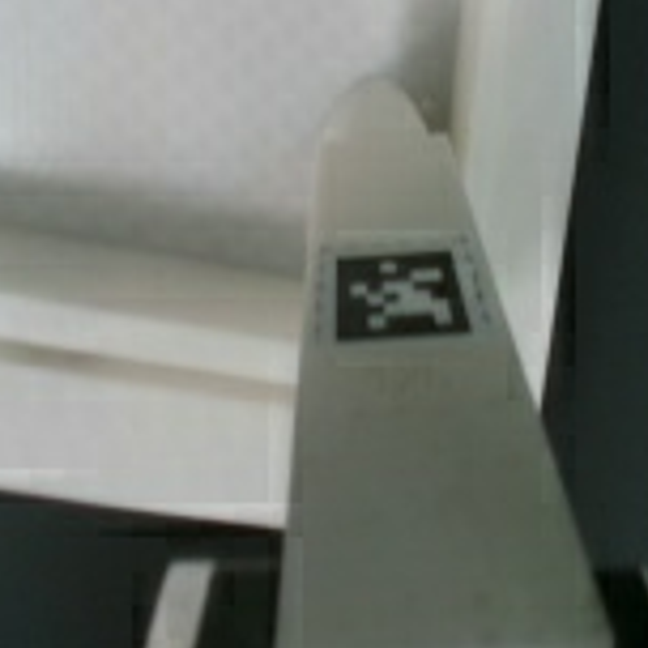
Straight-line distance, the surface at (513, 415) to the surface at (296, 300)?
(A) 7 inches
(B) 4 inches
(B)

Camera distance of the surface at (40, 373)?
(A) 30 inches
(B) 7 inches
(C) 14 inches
(B)

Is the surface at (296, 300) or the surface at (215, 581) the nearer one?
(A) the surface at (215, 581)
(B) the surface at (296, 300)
(A)

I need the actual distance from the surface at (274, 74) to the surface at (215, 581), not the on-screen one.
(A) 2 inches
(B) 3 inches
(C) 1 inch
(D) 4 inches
(D)

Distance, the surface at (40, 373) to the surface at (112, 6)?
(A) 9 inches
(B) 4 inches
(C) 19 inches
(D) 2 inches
(D)

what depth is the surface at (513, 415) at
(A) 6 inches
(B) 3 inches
(B)

